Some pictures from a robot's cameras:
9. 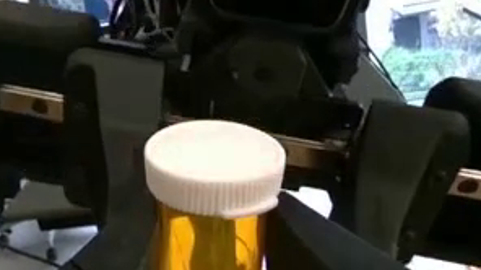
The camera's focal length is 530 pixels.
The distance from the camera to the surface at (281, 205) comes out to 3.9 inches.
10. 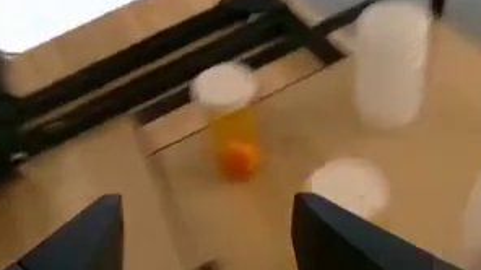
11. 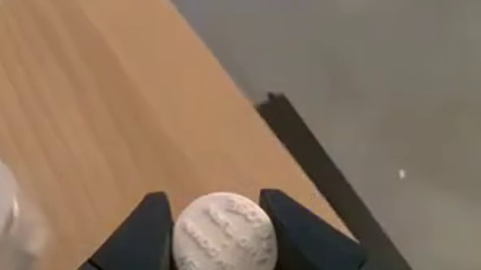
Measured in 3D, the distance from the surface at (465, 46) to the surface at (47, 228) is 59.0 inches.
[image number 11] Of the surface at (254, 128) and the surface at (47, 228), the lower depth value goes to the surface at (47, 228).
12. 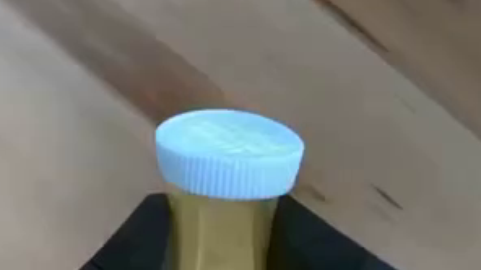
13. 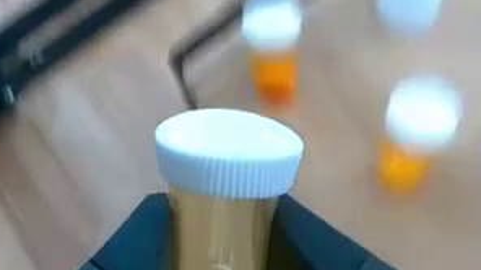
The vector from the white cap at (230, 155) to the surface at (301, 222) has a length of 0.7 inches.
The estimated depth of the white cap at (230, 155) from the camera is 3.5 inches.
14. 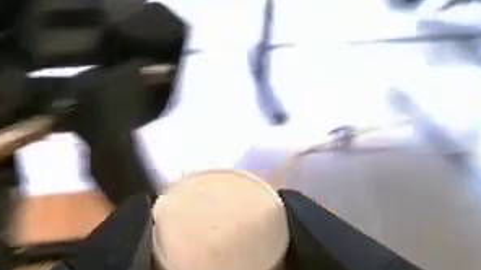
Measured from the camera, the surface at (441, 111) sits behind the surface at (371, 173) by 17.8 inches.
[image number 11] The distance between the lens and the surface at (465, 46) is 58.6 inches.
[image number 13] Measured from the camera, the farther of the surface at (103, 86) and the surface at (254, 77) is the surface at (103, 86).
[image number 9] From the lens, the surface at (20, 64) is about 5.9 inches away.
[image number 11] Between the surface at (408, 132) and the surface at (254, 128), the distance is 48.6 inches.
